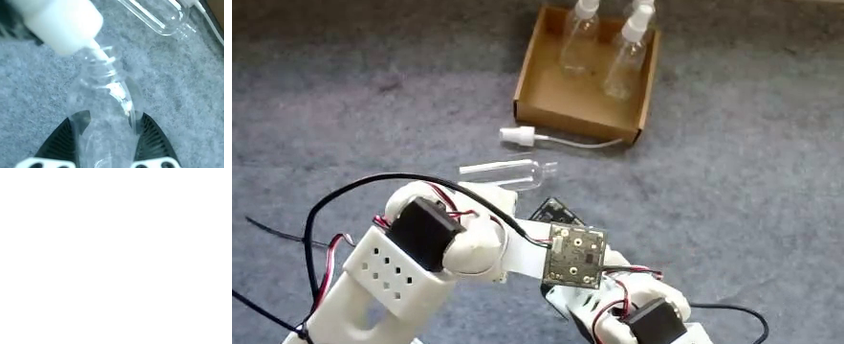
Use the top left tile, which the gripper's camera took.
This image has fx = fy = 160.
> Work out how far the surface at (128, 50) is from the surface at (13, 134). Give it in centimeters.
15
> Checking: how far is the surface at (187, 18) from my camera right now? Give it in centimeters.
20
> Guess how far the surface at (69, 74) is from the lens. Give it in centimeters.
17
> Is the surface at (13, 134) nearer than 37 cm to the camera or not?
yes
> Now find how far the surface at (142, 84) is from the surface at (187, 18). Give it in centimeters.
11
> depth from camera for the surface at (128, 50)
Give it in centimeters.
19
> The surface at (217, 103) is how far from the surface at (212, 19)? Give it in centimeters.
11
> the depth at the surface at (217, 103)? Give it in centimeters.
19
